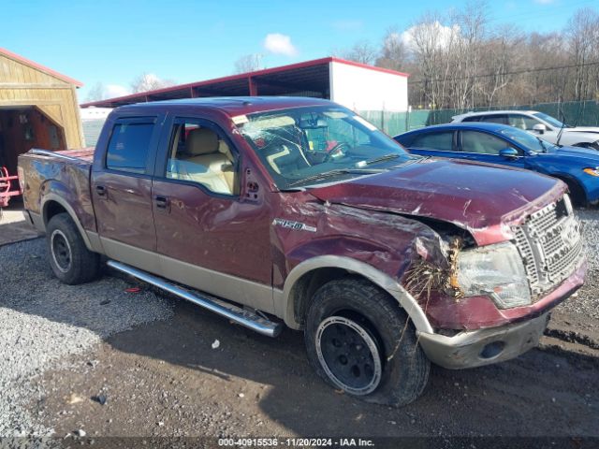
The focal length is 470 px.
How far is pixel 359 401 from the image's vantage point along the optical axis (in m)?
3.18

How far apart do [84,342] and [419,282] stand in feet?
10.5

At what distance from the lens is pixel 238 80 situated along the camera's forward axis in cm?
2492

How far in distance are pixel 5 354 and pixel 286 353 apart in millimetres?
2503

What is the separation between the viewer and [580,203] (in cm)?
763

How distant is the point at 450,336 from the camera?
2.69m

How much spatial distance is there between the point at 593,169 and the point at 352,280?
617cm

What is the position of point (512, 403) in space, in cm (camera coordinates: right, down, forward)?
(141, 119, 312)

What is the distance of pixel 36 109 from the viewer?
12.8 m

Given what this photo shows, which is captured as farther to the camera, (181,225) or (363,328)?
(181,225)

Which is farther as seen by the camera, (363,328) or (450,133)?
(450,133)

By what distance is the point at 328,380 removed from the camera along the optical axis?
333 centimetres

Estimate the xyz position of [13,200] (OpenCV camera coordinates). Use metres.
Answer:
(-8.69, -0.73, 14.28)

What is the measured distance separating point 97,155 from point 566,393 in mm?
4724

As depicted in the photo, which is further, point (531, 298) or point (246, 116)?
point (246, 116)

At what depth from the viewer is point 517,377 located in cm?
340

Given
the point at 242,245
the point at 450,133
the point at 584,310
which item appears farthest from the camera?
the point at 450,133

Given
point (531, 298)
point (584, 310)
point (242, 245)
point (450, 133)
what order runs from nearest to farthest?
1. point (531, 298)
2. point (242, 245)
3. point (584, 310)
4. point (450, 133)

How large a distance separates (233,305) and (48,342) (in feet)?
5.96

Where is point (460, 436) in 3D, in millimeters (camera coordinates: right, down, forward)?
(965, 1274, 2824)

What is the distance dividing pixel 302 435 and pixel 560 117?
27659 mm

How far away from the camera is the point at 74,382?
12.1ft

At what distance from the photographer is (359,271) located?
2871 mm
